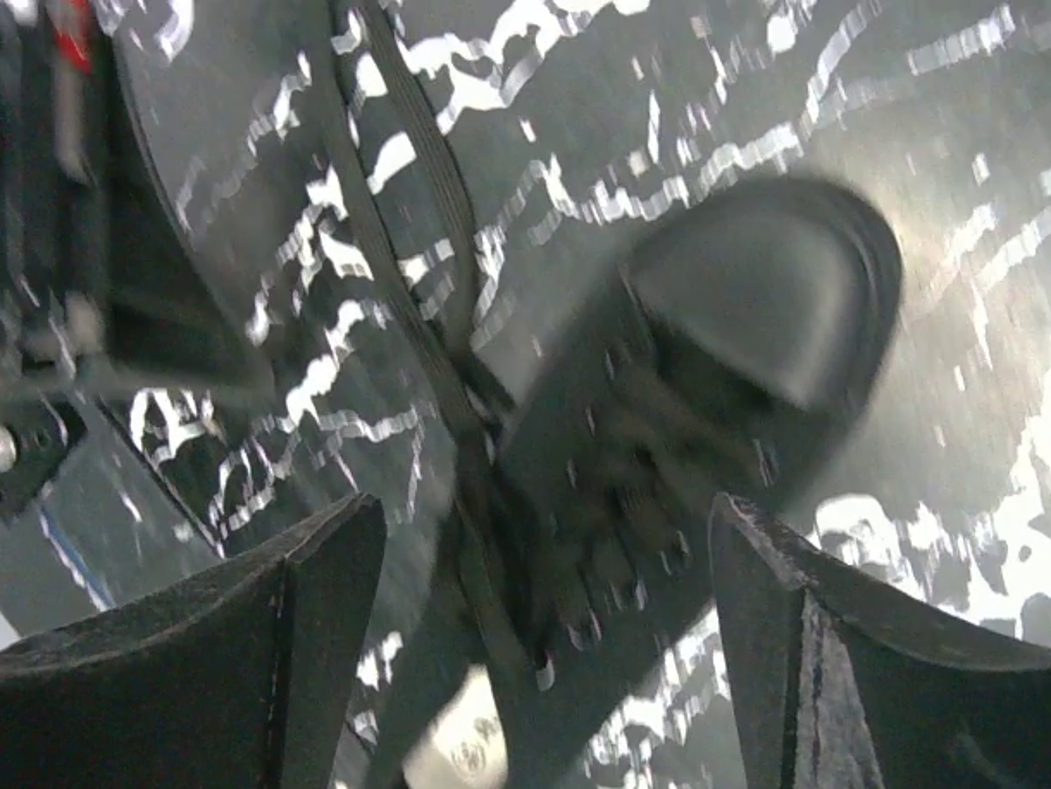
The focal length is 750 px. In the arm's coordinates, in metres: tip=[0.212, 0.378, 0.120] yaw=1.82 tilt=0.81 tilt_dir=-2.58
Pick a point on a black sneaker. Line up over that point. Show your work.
Black sneaker: pixel (698, 395)
Spot straight below the gripper: (613, 463)
Gap right in the image: about 0.022 m
Gap up in the image: about 0.018 m
Image right, in the arm's axes = (cos(yaw), sin(yaw)) = (cos(1.82), sin(1.82)) = (-0.247, 0.969)
Image up, in the arm's axes = (-sin(yaw), cos(yaw)) = (-0.969, -0.247)
Move = gap right * image right + gap up * image up = 0.022 * (-0.247, 0.969) + 0.018 * (-0.969, -0.247) = (-0.023, 0.017) m
Target = tip + move = (0.212, 0.378) + (-0.023, 0.017) = (0.189, 0.395) m
Length of the move = sqrt((-0.023)^2 + 0.017^2) = 0.029 m
Already lined up (within 0.02 m)? 0.029 >= 0.02, so no
